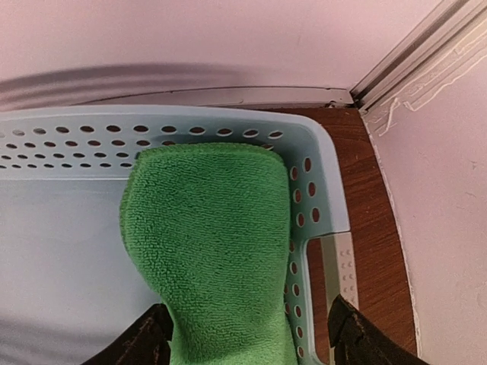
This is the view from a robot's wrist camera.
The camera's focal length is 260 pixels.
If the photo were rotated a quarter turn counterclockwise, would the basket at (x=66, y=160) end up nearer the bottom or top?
bottom
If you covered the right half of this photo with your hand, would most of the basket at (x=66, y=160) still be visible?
yes
